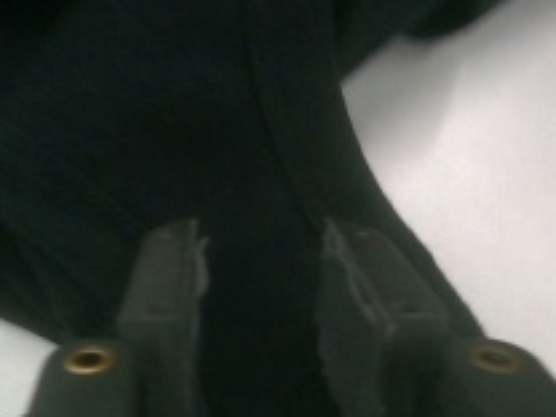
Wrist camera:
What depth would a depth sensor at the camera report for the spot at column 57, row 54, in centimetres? 10.2 cm
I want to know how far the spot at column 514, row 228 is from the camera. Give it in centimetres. 16.3 cm
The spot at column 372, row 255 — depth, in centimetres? 8.9 cm
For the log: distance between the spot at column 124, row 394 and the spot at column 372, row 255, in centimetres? 4.4 cm
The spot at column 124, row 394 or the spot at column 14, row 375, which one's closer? the spot at column 124, row 394
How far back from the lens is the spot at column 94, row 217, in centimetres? 9.8 cm
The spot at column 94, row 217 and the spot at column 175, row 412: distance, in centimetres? 4.3 cm
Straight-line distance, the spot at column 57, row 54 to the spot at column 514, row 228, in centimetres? 12.3 cm
